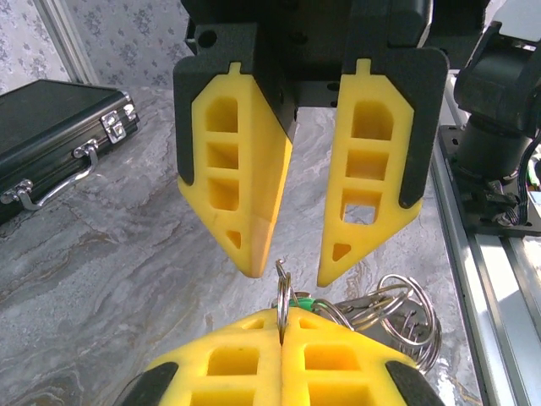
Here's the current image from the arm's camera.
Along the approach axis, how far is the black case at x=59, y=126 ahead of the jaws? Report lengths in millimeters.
About 332 millimeters.
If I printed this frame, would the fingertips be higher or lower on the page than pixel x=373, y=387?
The fingertips are higher in the frame.
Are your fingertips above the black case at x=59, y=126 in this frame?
No.
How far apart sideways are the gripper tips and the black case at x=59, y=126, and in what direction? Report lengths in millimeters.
Probably 269 millimeters to the left.
